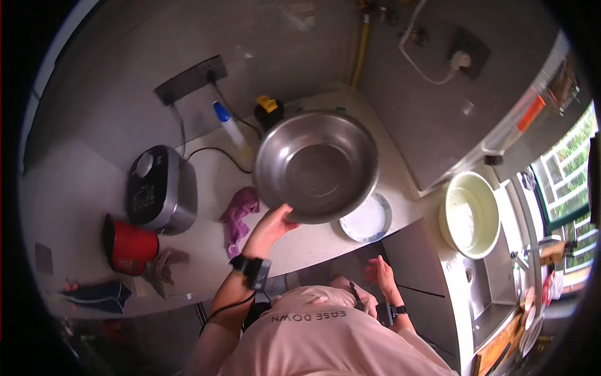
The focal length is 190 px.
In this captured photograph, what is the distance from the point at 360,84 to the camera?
0.674 meters

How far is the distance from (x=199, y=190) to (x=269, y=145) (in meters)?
0.364

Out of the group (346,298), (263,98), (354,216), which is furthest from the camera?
(354,216)

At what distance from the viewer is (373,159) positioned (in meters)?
0.463

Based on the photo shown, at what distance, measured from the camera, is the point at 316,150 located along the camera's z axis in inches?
24.16

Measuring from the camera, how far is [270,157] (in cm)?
54.5

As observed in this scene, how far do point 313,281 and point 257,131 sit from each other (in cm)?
101.3

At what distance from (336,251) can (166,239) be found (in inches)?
25.22

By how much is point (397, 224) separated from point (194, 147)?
0.851 m

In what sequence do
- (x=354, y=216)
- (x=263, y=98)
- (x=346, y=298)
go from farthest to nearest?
(x=354, y=216) → (x=263, y=98) → (x=346, y=298)

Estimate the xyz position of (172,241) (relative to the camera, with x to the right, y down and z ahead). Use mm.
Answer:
(-524, 230, 572)

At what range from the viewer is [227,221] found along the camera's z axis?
61.7 centimetres

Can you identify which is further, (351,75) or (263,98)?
(351,75)

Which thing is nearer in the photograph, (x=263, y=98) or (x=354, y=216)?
(x=263, y=98)

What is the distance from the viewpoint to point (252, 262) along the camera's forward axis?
0.346 metres

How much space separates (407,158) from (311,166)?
1.179ft

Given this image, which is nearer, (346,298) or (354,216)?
(346,298)

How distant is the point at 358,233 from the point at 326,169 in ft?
0.759

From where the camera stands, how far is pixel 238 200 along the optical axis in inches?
24.94

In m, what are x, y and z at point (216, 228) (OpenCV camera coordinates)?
(-0.344, 0.171, 0.632)

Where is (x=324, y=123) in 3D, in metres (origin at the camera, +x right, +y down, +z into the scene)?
(0.037, -0.151, 0.482)

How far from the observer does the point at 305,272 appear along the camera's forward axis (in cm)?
118.0

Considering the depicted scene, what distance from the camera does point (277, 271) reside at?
0.563 m
